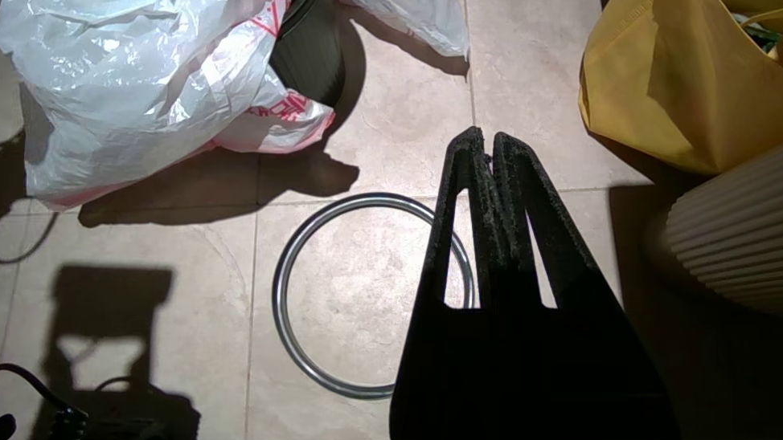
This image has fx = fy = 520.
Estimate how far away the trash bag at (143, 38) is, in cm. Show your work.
Physical span ≈ 22.3 cm
Endpoints: (17, 70), (288, 2)
Apparent span = √((288 − 17)² + (70 − 2)²) = 279 px
Depth = focal length × physical span / apparent span = 520 × 22.3 / 279 = 41.6 cm
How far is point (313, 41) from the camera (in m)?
0.551
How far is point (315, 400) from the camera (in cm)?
62.9
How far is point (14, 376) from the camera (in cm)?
63.2
